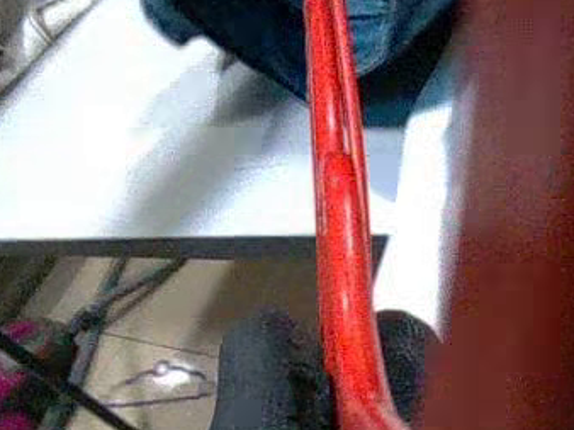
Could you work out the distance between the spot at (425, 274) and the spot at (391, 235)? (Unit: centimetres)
2.6 centimetres.
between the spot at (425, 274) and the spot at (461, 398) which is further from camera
The spot at (425, 274).
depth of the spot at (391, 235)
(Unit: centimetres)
23.3 centimetres.
